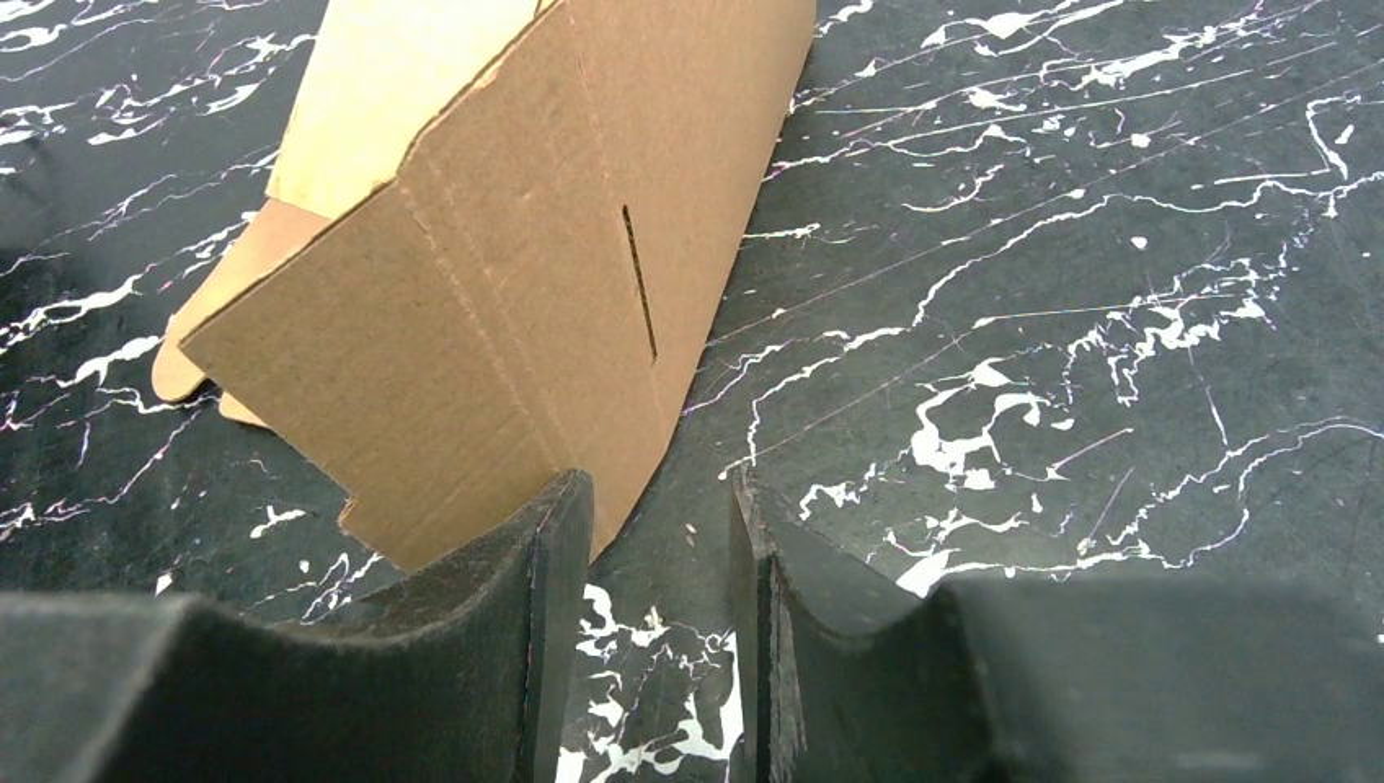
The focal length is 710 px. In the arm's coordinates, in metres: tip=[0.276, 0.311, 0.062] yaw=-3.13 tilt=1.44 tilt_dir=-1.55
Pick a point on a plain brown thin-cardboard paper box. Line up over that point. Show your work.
Plain brown thin-cardboard paper box: pixel (459, 341)
Going straight down, the gripper lands at: (683, 561)
Offset right in the picture ≈ -0.022 m
Offset up in the picture ≈ -0.001 m
Picture right, in the arm's axes = (cos(yaw), sin(yaw)) = (cos(-3.13), sin(-3.13)) = (-1.000, -0.012)
Picture up, in the arm's axes = (-sin(yaw), cos(yaw)) = (0.012, -1.000)
Move = offset right * picture right + offset up * picture up = -0.022 * (-1.000, -0.012) + (-0.001) * (0.012, -1.000) = (0.022, 0.001) m
New position = tip + move = (0.276, 0.311) + (0.022, 0.001) = (0.298, 0.312) m
Length of the move = sqrt(0.022^2 + 0.001^2) = 0.022 m
Lined up already (within 0.02 m)? 0.022 >= 0.02, so no
